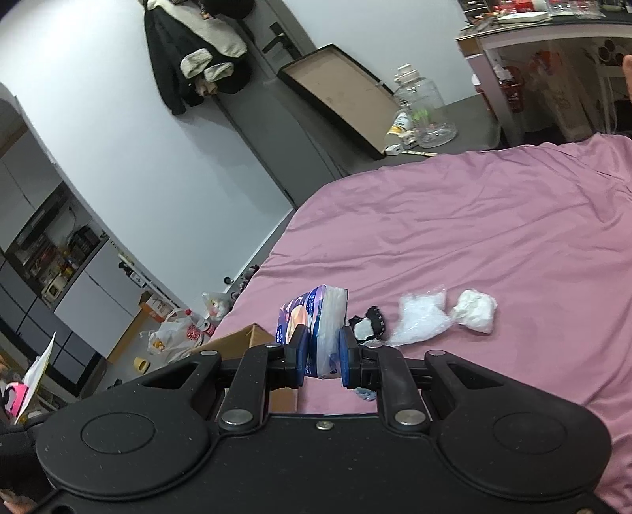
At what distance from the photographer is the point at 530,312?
252mm

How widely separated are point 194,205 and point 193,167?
0.681 feet

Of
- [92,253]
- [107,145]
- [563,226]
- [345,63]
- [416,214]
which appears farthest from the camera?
[92,253]

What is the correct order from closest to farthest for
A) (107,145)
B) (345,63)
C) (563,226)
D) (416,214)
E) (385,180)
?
1. (563,226)
2. (416,214)
3. (385,180)
4. (345,63)
5. (107,145)

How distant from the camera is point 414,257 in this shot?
0.42 metres

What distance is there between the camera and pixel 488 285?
30.7 centimetres

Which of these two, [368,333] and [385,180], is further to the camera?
[385,180]

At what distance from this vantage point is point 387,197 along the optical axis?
572 mm

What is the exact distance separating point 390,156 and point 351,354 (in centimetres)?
81.3

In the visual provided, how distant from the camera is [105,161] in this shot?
42.03 inches

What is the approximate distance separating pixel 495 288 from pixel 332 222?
1.271 feet

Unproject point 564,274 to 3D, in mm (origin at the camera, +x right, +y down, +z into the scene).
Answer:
(267, 15, 250)

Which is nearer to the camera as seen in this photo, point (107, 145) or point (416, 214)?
point (416, 214)

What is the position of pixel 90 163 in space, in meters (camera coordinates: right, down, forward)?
(-1.112, -0.462, 1.012)

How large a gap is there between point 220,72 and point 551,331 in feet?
4.57

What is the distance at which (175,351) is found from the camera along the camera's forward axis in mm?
1350

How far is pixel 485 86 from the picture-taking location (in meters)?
0.48

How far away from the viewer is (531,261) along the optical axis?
11.42 inches

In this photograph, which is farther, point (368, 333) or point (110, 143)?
point (110, 143)

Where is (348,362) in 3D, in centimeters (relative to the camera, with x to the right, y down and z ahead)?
(0.8, 3.5, 9.8)

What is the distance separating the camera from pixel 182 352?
53.83 inches

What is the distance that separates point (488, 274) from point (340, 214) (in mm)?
369

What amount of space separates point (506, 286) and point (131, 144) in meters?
1.58
